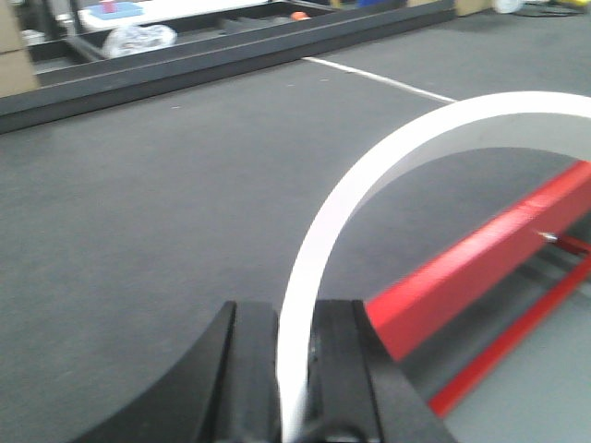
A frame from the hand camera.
Q: 26 inches: is the surface at (311,98) farther than that from the camera? True or false?
A: true
Q: camera distance: the white curved strip @ (359,185) less than the surface at (255,260)? True or false?
A: true
Q: Tell which is farther away: the surface at (189,225) or the surface at (169,145).
A: the surface at (169,145)
Q: I'd like the distance from the camera to the surface at (308,378). Measure in inches. Write numbers in words.
A: four inches
Q: How long would a straight line from the white curved strip @ (359,185) to the surface at (189,225) be (inches)? Write numbers in words.
A: twenty-two inches
Q: Quick one: depth of the surface at (369,182) (inches)? Write numbers in words.
A: five inches
Q: From the camera's point of view, is the surface at (132,232) more than 60 inches away? True or false?
A: false
Q: Quick check: how far is the surface at (132,232) from the surface at (169,145) (inches)? Write numbers in words.
A: twelve inches
